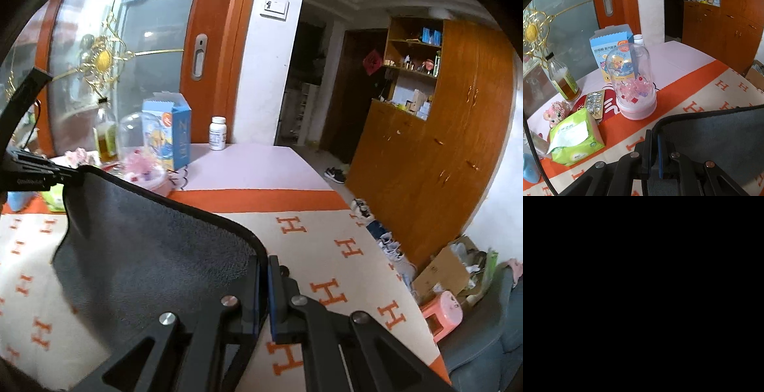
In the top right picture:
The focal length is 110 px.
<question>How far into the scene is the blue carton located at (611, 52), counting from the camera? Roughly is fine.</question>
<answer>193 millimeters.</answer>
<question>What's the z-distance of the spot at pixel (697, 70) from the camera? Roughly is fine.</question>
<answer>399 millimeters.</answer>
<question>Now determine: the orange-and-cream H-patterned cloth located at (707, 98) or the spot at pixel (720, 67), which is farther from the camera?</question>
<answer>The spot at pixel (720, 67).</answer>
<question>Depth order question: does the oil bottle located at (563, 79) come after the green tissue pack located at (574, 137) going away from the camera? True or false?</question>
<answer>True.</answer>
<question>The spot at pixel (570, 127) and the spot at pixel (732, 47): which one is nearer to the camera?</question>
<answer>The spot at pixel (570, 127).</answer>
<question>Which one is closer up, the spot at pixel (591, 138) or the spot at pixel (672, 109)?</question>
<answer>The spot at pixel (591, 138).</answer>
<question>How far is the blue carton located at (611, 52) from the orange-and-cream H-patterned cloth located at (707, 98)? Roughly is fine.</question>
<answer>293 millimeters.</answer>
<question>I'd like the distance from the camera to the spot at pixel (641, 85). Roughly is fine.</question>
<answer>237 millimeters.</answer>
